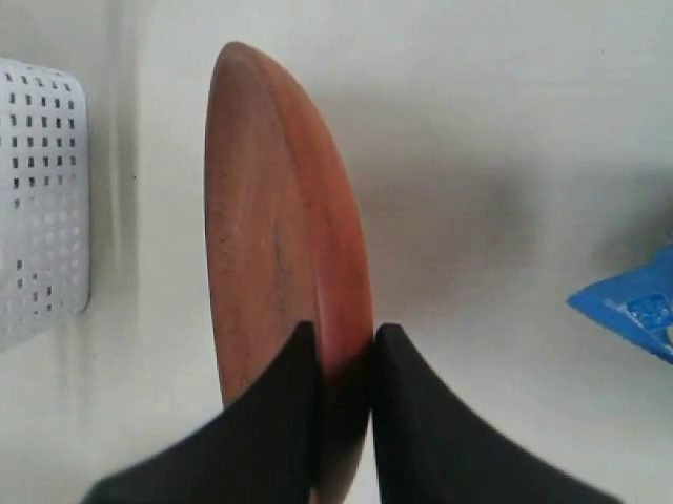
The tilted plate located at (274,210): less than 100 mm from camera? No
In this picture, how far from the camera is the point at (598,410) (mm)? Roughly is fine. 193 mm
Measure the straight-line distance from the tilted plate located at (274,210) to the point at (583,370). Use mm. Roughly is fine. 127 mm
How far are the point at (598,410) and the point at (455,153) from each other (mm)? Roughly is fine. 108 mm
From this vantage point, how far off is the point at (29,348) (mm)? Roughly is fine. 294 mm
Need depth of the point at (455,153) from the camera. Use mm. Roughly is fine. 196 mm
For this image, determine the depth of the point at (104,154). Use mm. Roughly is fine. 255 mm
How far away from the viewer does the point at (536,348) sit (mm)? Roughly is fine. 197 mm
